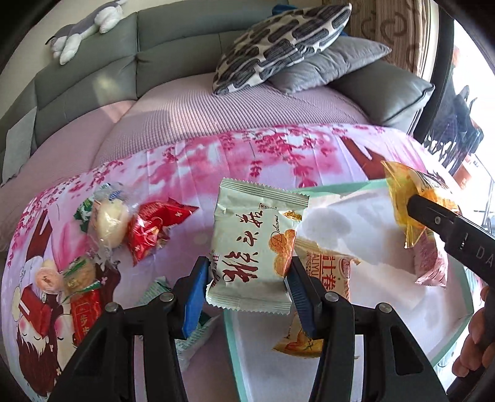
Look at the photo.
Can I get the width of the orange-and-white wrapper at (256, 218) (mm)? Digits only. 49
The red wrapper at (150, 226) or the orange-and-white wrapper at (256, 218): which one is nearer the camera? orange-and-white wrapper
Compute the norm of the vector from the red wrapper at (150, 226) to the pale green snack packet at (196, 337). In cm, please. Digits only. 10.6
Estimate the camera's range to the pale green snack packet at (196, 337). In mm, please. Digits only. 124
